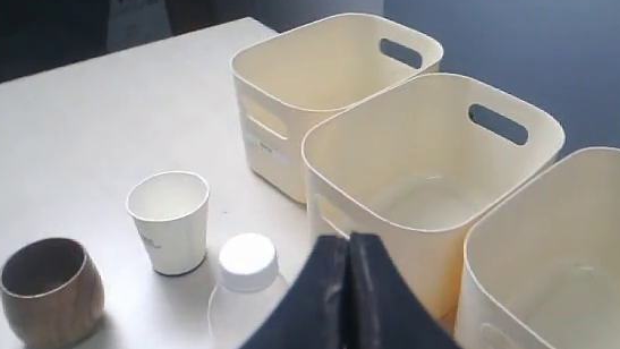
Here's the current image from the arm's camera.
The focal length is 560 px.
Is the x-value of the brown wooden cup at (37, 315) larger than that of the white cap at (246, 258) in the image?
no

Taking x as the pixel column, increasing rightward, which object would argmin over x return: the brown wooden cup at (37, 315) or the white cap at (246, 258)?
the brown wooden cup

